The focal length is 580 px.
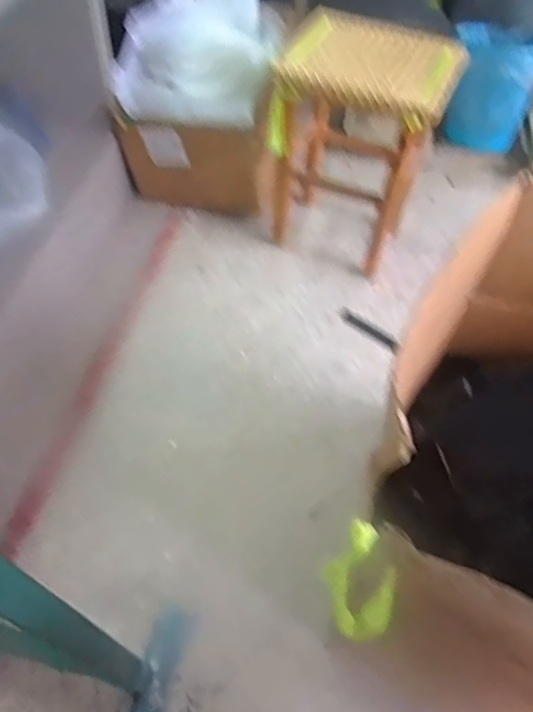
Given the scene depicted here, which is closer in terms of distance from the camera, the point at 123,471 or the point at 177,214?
the point at 123,471

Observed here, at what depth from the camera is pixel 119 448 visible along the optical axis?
46.49 inches

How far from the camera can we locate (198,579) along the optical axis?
1.052 m

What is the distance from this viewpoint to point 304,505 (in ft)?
3.704

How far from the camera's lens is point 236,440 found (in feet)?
3.923

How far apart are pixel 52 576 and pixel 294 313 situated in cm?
76.6

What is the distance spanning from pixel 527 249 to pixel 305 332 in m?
0.624

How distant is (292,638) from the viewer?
996mm

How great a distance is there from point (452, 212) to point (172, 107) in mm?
874

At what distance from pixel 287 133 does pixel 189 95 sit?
0.267 m

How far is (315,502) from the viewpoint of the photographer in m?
1.130

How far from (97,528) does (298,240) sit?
93.0 centimetres

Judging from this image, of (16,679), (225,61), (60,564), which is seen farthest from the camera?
(225,61)

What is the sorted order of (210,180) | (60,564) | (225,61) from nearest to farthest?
1. (60,564)
2. (225,61)
3. (210,180)

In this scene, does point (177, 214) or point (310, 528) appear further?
point (177, 214)

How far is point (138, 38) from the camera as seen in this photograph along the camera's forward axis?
1482 mm

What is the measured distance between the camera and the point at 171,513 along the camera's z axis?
1.118 m

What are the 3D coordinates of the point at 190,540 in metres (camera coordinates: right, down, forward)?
(-0.142, 0.343, 1.091)

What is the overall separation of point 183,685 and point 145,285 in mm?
924

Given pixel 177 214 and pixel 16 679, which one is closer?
pixel 16 679

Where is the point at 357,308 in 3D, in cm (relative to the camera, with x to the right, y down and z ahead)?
(22.3, -11.6, 143.6)

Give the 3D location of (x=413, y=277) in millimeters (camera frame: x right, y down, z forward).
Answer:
(392, -210, 1563)

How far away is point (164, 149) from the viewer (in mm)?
1479
